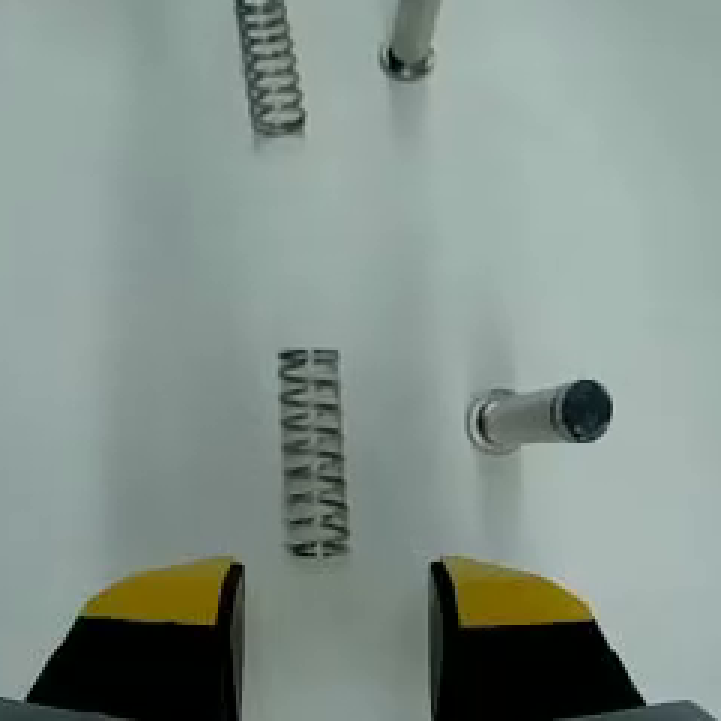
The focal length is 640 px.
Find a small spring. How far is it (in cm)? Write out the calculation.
Location: (306, 369)
Edge pixels: (307, 350), (319, 559)
Size in pixels = √((319 − 307)² + (559 − 350)²) = 209 px
True size ≈ 5.4 cm
Depth = focal length × true size / size in pixels = 640 × 5.4 / 209 = 16.5 cm
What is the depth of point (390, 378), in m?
0.161
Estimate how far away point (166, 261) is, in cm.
16.8
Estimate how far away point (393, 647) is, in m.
0.144
